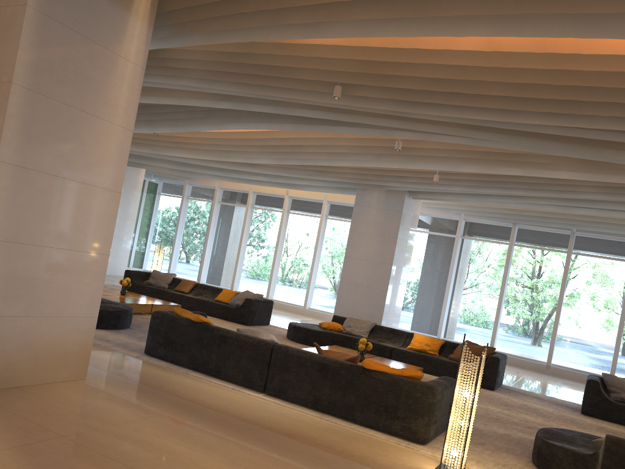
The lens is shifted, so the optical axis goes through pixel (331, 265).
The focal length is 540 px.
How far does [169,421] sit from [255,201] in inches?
531

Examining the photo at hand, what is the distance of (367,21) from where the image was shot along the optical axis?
15.0 feet

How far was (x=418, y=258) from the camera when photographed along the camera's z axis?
14994mm

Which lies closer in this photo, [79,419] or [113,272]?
[79,419]

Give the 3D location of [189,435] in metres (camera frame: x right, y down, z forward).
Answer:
(-1.14, 1.36, 4.34)

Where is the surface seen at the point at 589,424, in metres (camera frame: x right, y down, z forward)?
(3.70, 2.28, 7.77)

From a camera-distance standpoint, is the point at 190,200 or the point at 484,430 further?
the point at 190,200

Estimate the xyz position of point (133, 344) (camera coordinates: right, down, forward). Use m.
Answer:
(-2.69, 1.07, 7.38)

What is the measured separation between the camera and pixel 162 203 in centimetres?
1935

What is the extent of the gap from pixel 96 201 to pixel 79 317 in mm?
1126

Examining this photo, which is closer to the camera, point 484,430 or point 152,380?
point 152,380

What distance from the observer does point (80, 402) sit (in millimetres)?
4656

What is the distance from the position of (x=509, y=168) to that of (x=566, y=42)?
3.56 m

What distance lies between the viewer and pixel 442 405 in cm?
550

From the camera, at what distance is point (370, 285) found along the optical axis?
41.6 ft

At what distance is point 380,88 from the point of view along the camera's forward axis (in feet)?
20.7

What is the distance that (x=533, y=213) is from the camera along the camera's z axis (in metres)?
12.9

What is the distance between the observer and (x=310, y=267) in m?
16.5

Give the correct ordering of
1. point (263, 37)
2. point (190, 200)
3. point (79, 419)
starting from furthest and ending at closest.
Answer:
point (190, 200) > point (263, 37) > point (79, 419)

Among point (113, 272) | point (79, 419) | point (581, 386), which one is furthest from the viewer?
point (113, 272)

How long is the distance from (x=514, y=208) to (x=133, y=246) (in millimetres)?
12535

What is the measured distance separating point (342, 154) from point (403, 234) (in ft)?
10.8

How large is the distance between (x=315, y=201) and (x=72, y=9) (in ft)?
39.7
